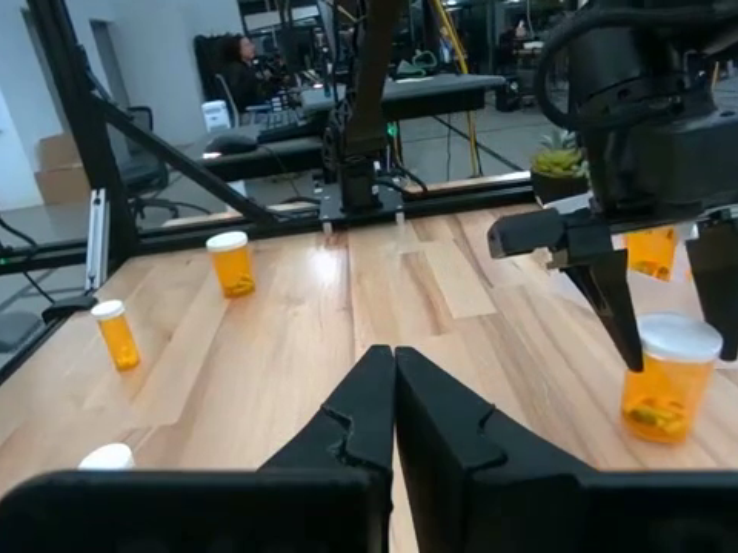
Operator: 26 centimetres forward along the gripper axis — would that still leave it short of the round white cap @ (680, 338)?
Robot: No.
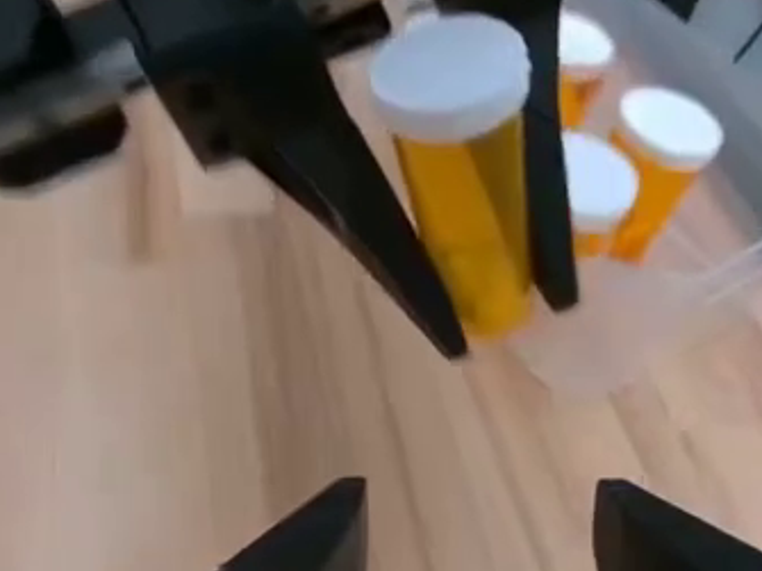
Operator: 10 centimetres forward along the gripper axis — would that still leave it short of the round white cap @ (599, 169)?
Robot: Yes.
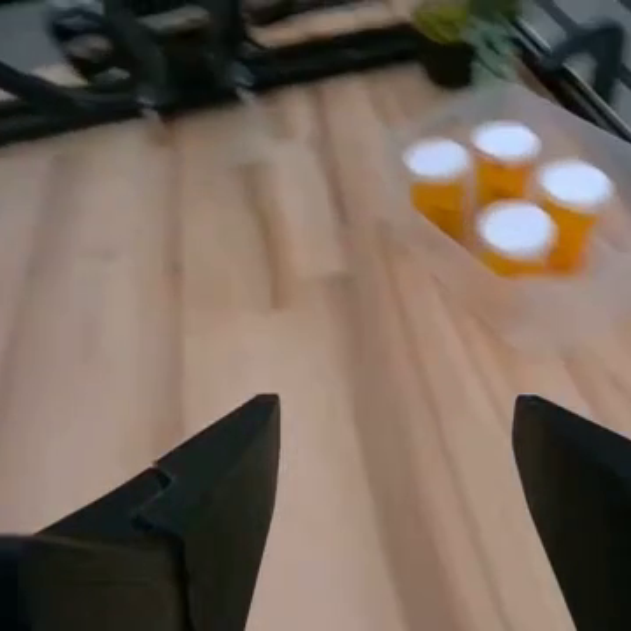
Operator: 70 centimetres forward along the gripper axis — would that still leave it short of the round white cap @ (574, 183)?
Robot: No.
